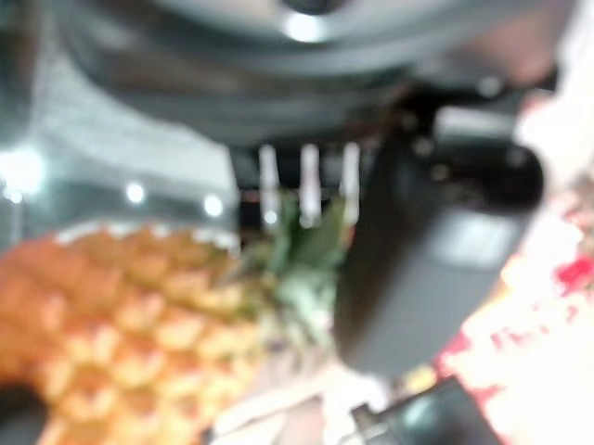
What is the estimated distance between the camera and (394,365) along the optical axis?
0.077 m

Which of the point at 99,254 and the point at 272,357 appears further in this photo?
the point at 272,357

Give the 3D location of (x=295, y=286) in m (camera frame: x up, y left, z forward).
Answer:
(-0.023, 0.006, 0.120)

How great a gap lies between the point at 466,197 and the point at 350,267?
0.041 m

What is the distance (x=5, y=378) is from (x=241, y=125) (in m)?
0.088

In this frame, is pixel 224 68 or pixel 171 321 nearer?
pixel 224 68

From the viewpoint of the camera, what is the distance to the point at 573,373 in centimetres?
93.5

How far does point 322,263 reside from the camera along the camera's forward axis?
0.121m

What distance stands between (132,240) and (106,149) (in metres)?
0.462

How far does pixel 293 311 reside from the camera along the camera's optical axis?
0.119 meters

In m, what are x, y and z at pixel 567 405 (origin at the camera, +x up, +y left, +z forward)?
(-0.589, -0.886, 0.944)

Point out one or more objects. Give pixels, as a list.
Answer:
- pineapple (112, 316)

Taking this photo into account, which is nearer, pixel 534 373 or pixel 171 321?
pixel 171 321

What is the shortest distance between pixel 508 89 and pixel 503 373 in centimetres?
136.3

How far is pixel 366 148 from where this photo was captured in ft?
0.283

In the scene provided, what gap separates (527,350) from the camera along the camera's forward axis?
101.9 centimetres

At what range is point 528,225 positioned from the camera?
36 millimetres

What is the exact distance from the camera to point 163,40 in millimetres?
37
